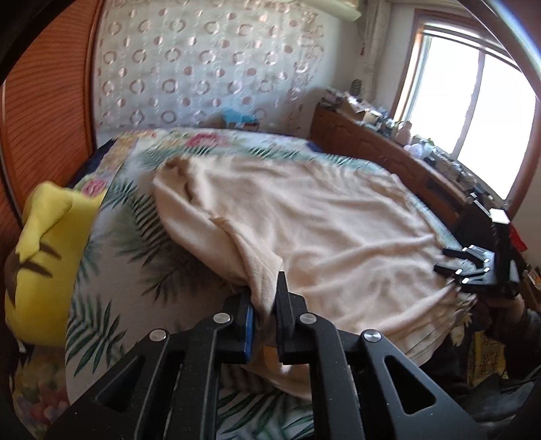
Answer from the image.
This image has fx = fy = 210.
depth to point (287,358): 0.06 meters
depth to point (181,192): 0.25 meters
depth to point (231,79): 1.58 meters
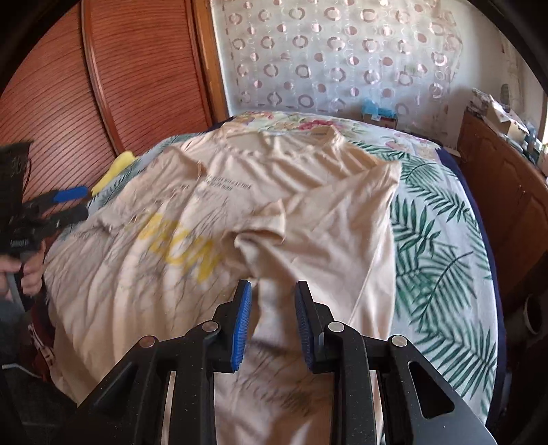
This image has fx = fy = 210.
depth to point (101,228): 0.24 meters
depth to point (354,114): 1.61 meters
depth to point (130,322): 0.14 meters
